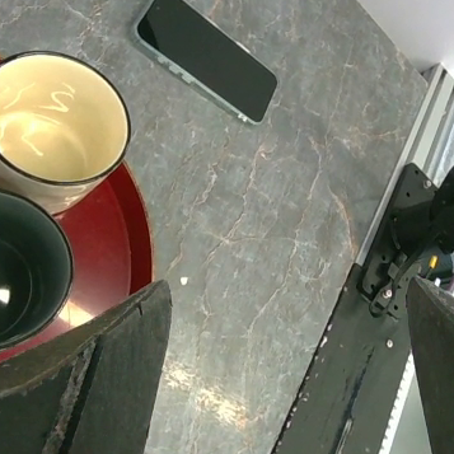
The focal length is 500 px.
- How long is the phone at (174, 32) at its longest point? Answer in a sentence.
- I'd say 144mm.
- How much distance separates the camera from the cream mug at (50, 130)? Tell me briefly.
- About 368mm.
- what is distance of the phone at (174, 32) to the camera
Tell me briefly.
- About 471mm.
